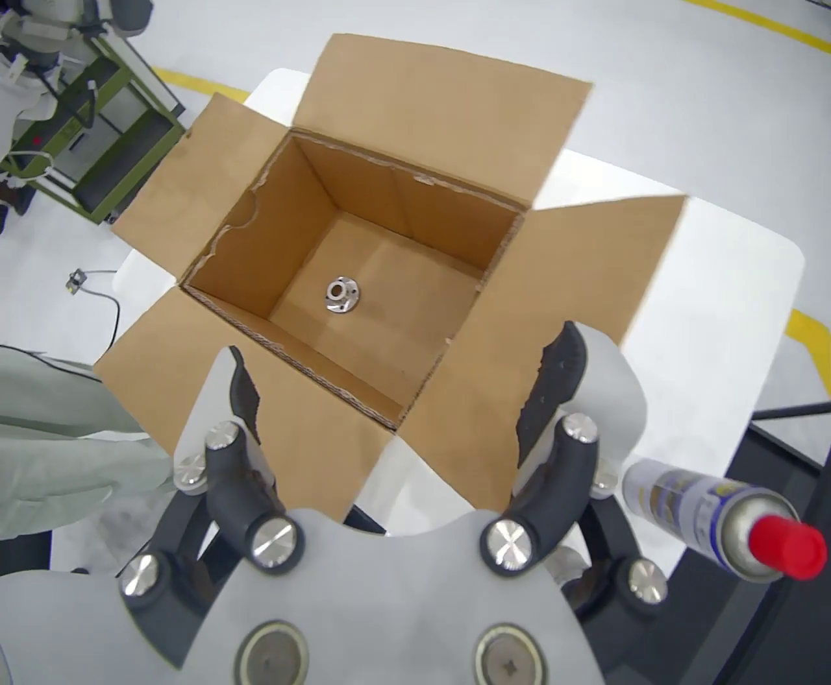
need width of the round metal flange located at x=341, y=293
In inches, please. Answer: 1.9in.
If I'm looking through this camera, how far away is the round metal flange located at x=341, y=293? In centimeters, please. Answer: 44.8cm.
